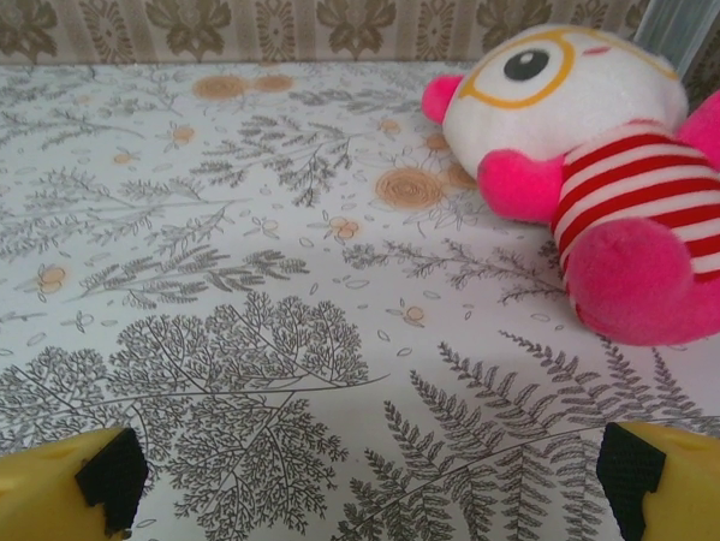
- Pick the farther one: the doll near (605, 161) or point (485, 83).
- Point (485, 83)
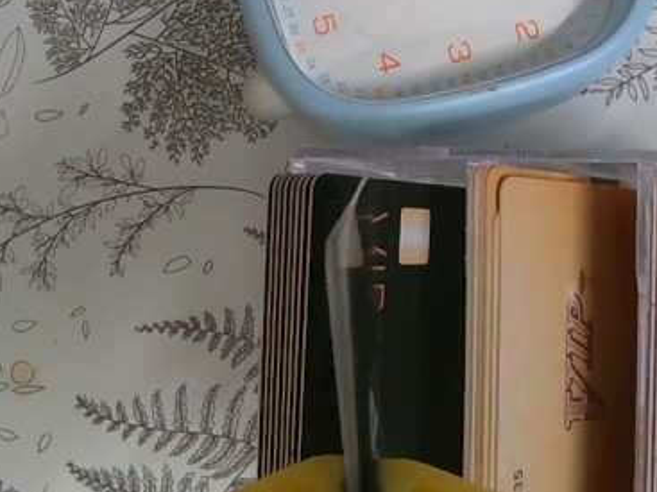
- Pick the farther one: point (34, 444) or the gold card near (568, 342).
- Point (34, 444)
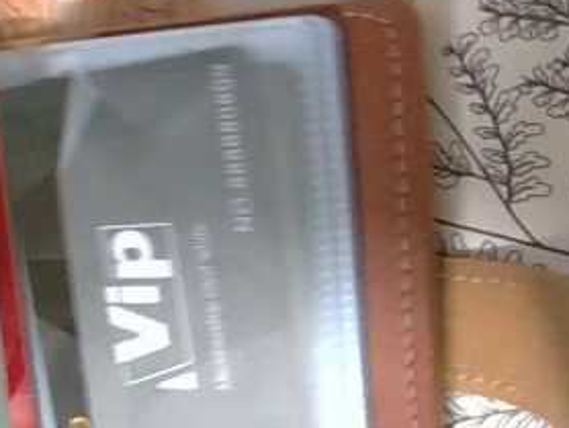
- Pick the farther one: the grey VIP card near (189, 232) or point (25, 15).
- Point (25, 15)
